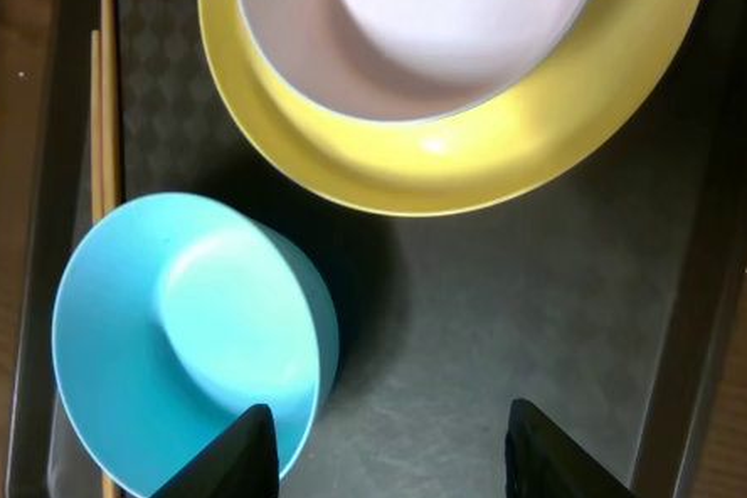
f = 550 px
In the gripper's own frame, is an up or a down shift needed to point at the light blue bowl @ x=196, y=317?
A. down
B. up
A
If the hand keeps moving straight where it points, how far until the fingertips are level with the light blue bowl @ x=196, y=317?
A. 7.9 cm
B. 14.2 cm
B
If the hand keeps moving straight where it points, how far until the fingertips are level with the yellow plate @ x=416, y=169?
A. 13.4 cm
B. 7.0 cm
A
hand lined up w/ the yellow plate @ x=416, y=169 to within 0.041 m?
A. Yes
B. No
A
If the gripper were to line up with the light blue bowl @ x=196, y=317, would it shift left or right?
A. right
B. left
B
